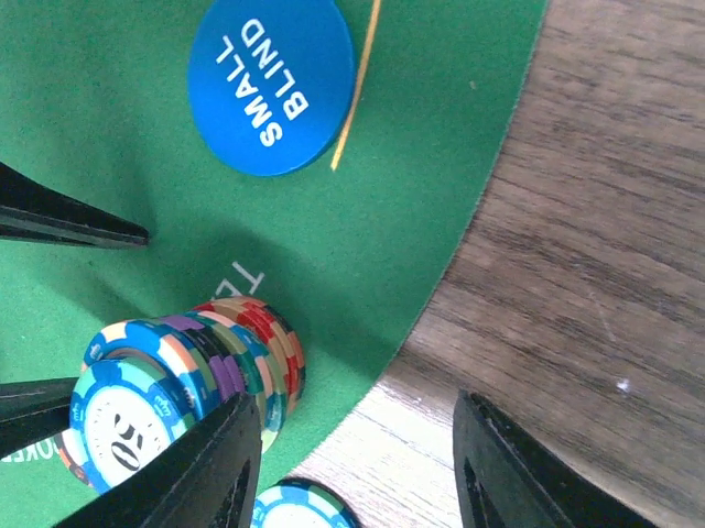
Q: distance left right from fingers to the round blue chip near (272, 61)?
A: 2.2 centimetres to the left, roughly.
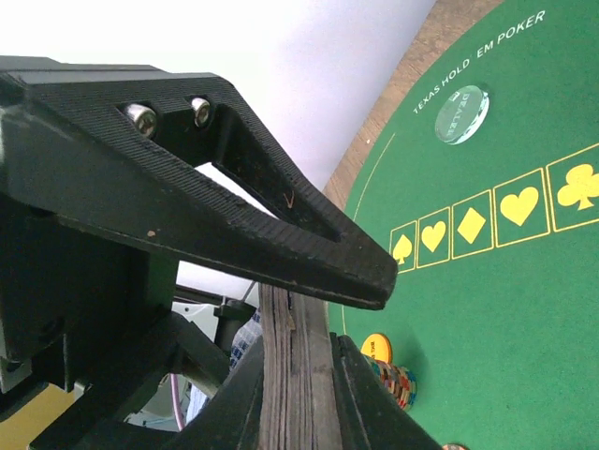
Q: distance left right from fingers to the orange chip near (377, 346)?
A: 7.9 centimetres to the right, roughly.
